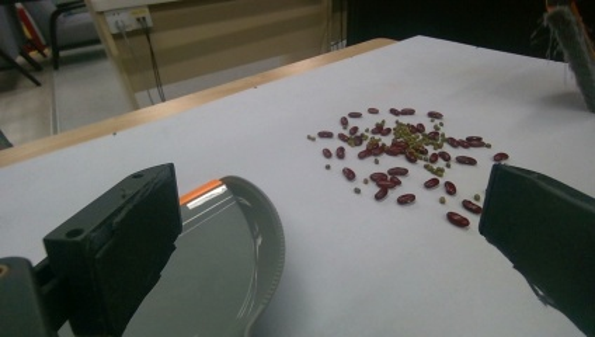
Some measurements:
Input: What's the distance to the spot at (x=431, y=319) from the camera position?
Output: Somewhere near 17.0 cm.
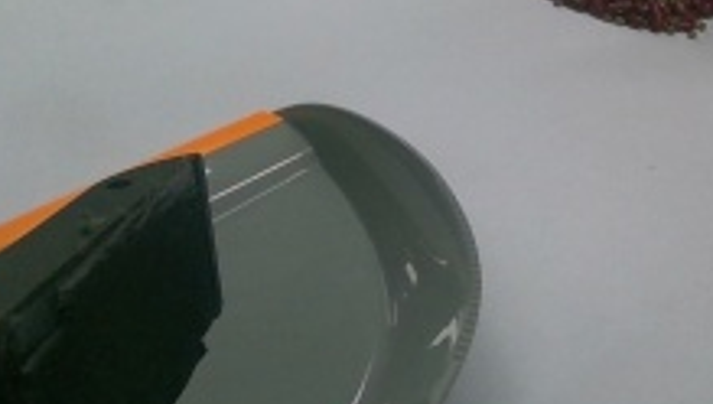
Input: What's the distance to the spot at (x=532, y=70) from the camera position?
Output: Somewhere near 32.1 cm.
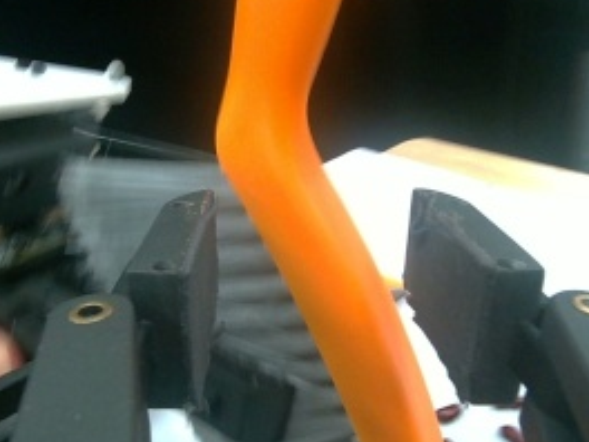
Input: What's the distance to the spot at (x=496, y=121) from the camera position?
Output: Somewhere near 146.6 cm.
